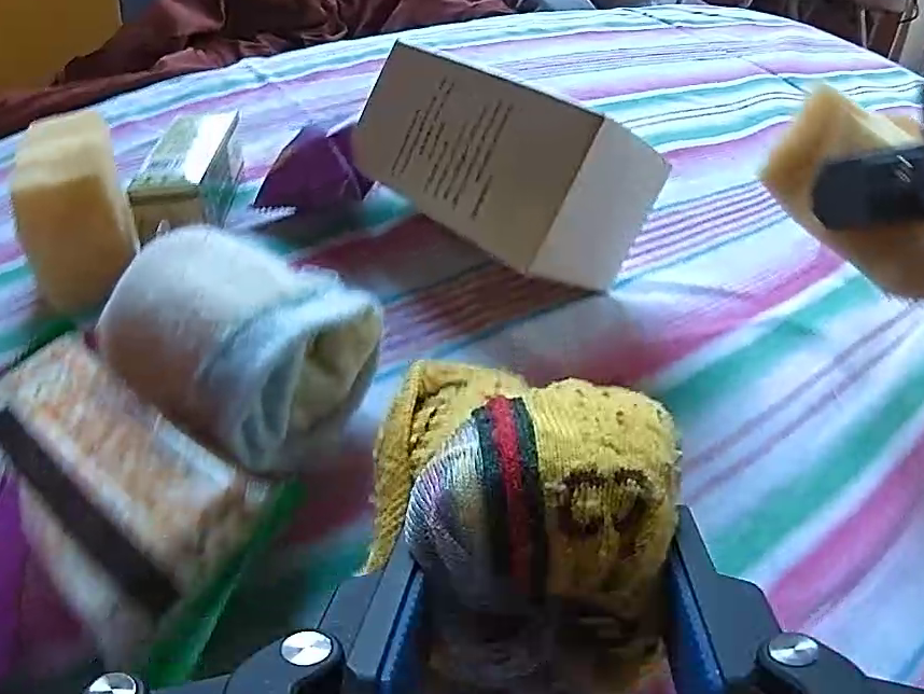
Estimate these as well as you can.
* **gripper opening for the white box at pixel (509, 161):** 5.1cm
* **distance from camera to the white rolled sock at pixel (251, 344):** 13.4cm
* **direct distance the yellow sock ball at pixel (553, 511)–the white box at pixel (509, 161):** 12.5cm
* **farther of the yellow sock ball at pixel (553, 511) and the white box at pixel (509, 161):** the white box
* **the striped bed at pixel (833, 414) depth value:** 18.7cm
